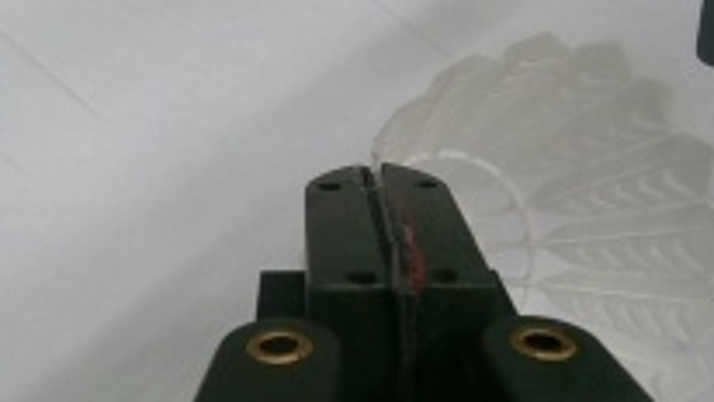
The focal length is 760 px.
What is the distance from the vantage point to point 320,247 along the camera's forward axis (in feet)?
0.329

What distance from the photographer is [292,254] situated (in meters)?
0.230

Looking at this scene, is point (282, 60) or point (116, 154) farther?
point (282, 60)

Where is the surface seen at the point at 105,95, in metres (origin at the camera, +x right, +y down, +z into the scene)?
(-0.081, -0.034, 0.245)

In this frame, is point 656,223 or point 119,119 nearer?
point 656,223

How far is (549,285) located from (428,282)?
0.093 metres

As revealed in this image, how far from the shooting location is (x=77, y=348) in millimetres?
196

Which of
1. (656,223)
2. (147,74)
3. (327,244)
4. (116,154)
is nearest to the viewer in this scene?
(327,244)

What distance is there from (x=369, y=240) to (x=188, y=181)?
143mm

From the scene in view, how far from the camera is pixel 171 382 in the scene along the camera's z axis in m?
0.197

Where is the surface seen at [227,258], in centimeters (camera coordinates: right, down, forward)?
(-3.9, 1.7, 22.3)

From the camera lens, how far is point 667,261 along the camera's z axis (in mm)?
162

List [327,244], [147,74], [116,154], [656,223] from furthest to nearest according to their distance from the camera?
[147,74], [116,154], [656,223], [327,244]

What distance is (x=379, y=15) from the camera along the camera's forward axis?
0.301m

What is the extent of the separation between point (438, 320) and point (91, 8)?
0.218 metres

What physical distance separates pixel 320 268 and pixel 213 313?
0.125 m

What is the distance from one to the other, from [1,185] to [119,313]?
2.10 inches

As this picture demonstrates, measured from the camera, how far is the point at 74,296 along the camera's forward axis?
20.4 centimetres

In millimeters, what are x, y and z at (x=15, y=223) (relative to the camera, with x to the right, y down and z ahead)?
(-97, 6, 211)

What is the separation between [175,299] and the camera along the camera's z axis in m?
0.211

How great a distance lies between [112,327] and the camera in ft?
0.661

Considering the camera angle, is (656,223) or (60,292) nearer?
(656,223)

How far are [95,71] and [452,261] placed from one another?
188 millimetres
